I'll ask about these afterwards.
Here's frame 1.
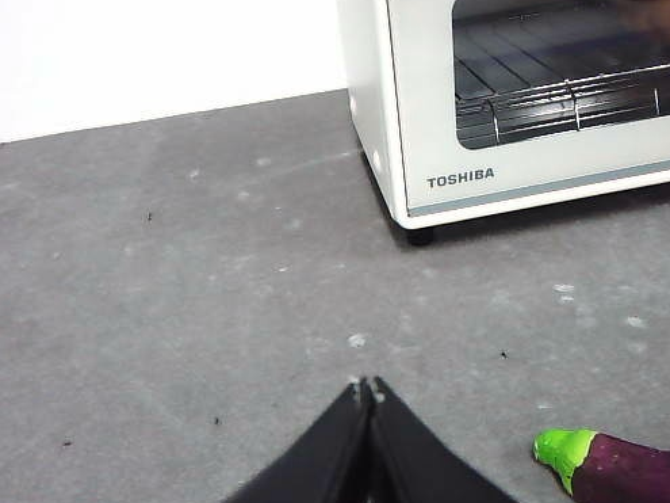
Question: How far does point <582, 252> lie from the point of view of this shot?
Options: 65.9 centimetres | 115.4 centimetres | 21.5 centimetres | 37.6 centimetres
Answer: 37.6 centimetres

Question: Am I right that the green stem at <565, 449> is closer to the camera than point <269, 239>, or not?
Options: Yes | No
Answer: Yes

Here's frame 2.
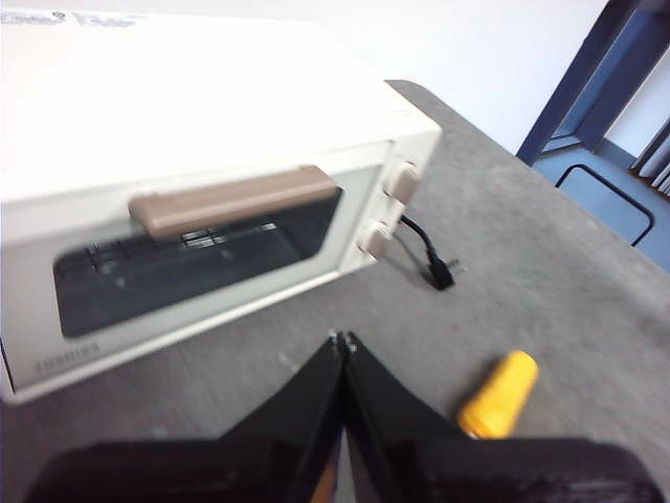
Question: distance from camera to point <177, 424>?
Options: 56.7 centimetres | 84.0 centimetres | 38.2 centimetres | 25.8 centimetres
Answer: 38.2 centimetres

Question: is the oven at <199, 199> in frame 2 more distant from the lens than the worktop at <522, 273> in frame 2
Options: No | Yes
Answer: No

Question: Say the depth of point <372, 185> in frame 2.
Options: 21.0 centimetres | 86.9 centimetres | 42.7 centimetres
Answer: 42.7 centimetres

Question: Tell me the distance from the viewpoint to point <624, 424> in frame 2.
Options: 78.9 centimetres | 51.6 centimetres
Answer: 51.6 centimetres

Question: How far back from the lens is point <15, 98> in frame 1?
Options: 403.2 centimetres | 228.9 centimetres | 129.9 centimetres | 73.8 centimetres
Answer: 73.8 centimetres

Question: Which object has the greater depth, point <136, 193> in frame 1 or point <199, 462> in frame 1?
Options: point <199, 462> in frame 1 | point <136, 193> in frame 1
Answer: point <136, 193> in frame 1

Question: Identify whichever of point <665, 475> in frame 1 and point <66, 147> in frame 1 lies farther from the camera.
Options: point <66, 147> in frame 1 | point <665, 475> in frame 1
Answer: point <66, 147> in frame 1

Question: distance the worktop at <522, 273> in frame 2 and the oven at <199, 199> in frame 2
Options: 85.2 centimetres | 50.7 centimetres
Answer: 50.7 centimetres

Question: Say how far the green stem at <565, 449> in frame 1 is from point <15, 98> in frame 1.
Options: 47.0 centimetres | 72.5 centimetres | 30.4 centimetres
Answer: 72.5 centimetres

